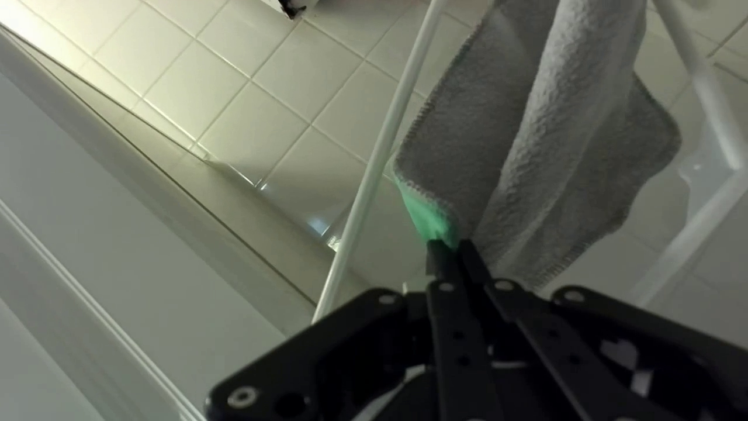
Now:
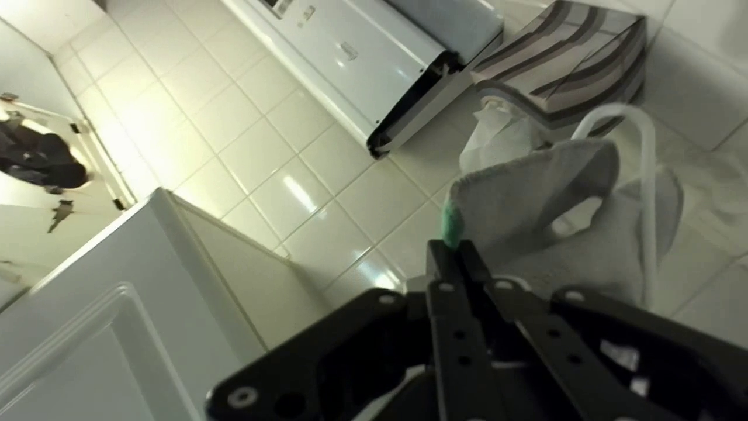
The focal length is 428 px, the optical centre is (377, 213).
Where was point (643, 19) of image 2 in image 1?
out of view
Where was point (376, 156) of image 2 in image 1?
[291, 16]
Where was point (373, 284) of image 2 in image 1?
[315, 166]
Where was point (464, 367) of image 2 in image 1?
on the gripper
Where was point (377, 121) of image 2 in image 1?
out of view
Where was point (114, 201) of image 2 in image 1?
out of view
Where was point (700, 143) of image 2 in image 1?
out of view
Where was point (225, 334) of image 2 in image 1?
[88, 156]
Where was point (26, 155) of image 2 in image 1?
out of view
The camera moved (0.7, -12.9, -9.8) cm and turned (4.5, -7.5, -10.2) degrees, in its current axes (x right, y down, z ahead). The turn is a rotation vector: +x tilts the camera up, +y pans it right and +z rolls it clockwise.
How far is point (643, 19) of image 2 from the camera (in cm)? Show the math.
Match in image 1: out of view, so can't triangulate
Estimated depth ≈ 42.2 cm
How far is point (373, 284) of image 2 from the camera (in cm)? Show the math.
Match in image 1: (315, 166)
Lens distortion: small
Without the rotation = (315, 166) rotated by (-4.5, 7.5, 10.2) degrees = (378, 195)
Parallax in y = 195 - 284 = -89 px
Pixels from centre = 195 - 213 = -18 px
Depth = (focal length × move down - pixels from centre × move ahead) / parallax = (428 × (-12.9) - (-18) × (-9.8)) / (-89) = (-5521.2 - 176.4) / (-89) = -5697.6 / (-89) = 64.0 cm
